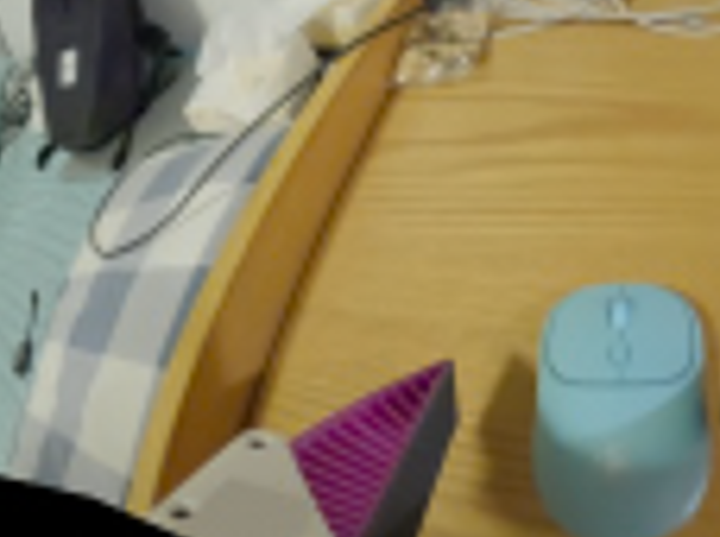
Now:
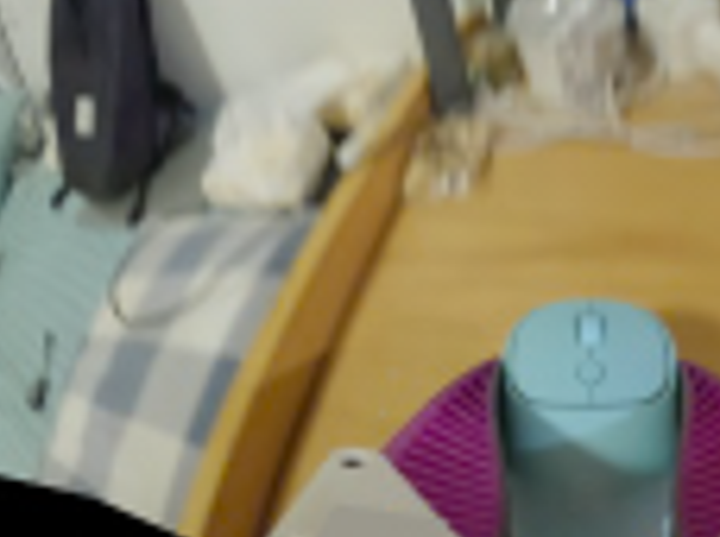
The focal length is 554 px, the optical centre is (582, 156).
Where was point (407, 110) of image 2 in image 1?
[399, 1]
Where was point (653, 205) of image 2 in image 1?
[663, 82]
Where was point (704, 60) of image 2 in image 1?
out of view
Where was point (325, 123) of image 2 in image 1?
[312, 41]
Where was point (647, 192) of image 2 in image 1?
[656, 71]
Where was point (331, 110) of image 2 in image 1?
[319, 28]
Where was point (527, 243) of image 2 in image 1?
[530, 122]
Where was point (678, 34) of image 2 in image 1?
out of view
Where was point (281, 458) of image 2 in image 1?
[258, 368]
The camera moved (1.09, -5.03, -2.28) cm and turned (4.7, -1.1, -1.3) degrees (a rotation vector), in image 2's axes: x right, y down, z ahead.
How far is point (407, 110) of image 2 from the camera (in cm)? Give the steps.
Same point in image 1: (399, 1)
Lens distortion: too large to triangulate
Estimated depth: about 42.2 cm
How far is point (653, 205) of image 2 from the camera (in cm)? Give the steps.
Same point in image 1: (663, 82)
Lens distortion: small
Without the rotation = (663, 82) rotated by (-4.7, 1.1, 1.3) degrees = (674, 130)
Disparity in y = 130 - 205 = -75 px
Pixels from centre = 130 - 156 = -26 px
Depth = (focal length * move down - pixels from centre * move ahead) / disparity = (554 * (-5.03) - (-26) * (-2.28)) / (-75) = (-2786.62 - 59.28) / (-75) = -2845.9 / (-75) = 37.9 cm
